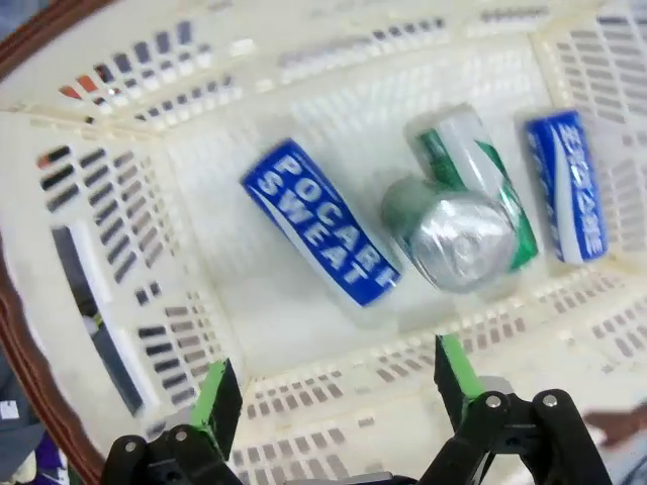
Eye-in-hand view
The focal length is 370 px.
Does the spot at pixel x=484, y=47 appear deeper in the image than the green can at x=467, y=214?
yes
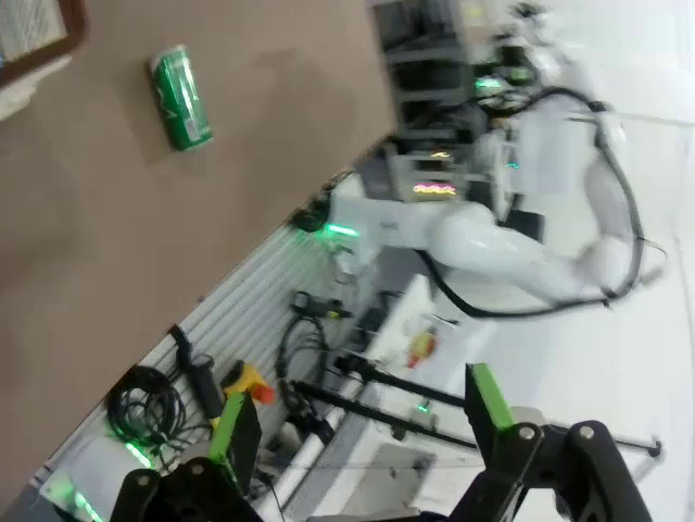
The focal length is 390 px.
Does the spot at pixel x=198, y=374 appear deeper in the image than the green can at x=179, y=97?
yes
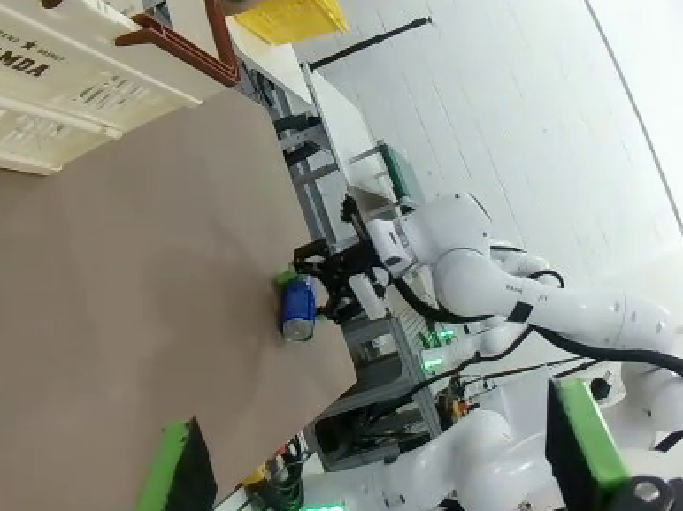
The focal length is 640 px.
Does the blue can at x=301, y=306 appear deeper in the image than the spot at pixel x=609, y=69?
no
